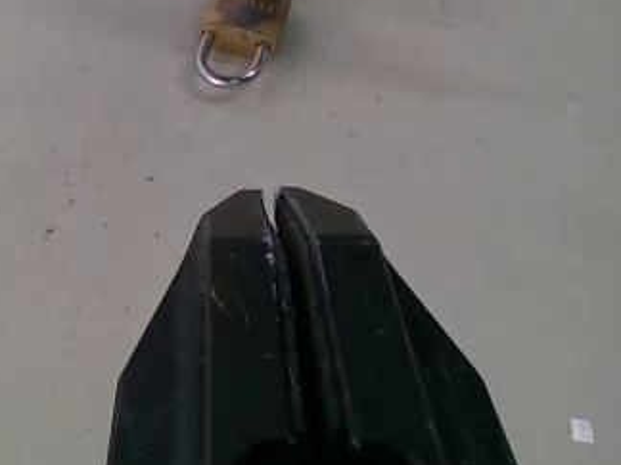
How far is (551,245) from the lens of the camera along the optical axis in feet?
0.621

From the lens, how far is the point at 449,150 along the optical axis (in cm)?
20.2

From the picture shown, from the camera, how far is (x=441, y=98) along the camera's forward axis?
0.213m

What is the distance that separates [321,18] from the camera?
22.5 cm

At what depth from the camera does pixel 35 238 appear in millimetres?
169

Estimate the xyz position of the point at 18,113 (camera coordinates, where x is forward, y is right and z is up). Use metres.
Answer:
(0.188, -0.076, 0.031)

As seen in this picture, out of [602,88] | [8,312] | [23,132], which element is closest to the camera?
[8,312]

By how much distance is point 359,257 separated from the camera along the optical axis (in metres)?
0.076

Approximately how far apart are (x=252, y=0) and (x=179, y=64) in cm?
2.9

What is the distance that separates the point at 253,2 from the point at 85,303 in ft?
0.331

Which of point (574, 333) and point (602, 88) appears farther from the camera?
point (602, 88)

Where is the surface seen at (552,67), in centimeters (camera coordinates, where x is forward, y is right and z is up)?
(22.6, 6.9, 4.8)

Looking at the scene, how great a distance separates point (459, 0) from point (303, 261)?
184 mm

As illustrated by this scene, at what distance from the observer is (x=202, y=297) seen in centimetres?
7.2

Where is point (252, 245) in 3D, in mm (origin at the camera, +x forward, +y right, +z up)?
(77, -6, -1)

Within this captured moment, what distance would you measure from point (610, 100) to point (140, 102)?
13.0cm

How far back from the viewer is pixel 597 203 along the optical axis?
7.83 inches

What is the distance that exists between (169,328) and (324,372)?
1.5cm

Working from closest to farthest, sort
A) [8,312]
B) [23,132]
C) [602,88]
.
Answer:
1. [8,312]
2. [23,132]
3. [602,88]

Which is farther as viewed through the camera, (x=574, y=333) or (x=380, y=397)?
(x=574, y=333)

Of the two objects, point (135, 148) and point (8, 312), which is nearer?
point (8, 312)

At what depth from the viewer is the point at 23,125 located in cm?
18.7

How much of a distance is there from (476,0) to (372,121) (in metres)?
0.065
